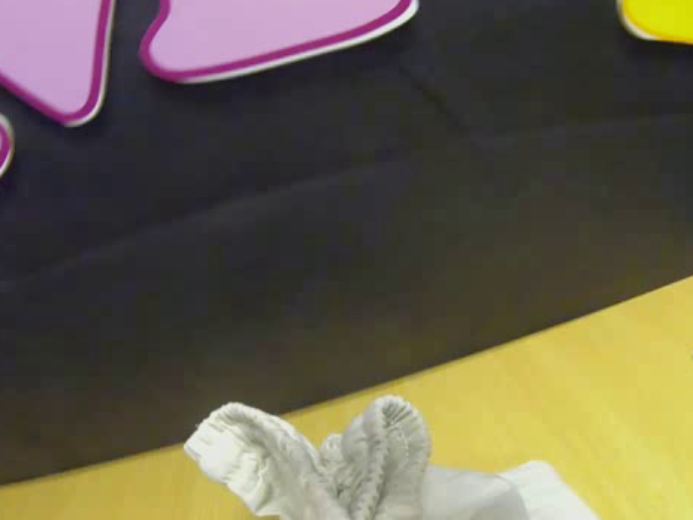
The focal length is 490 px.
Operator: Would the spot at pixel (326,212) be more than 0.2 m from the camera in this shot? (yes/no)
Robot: Yes
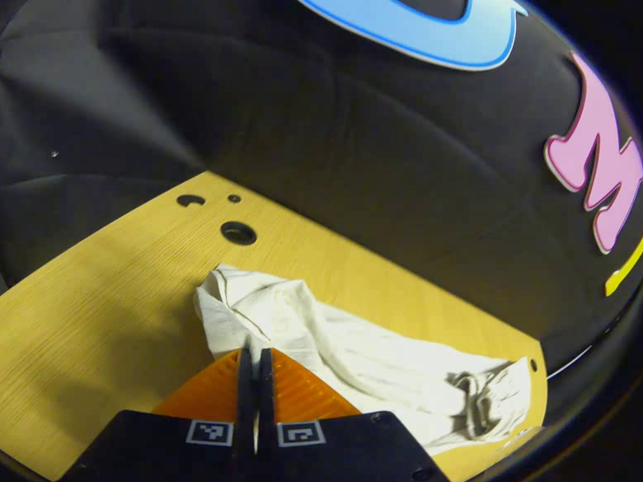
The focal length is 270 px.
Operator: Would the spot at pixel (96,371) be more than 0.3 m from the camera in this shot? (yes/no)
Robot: No
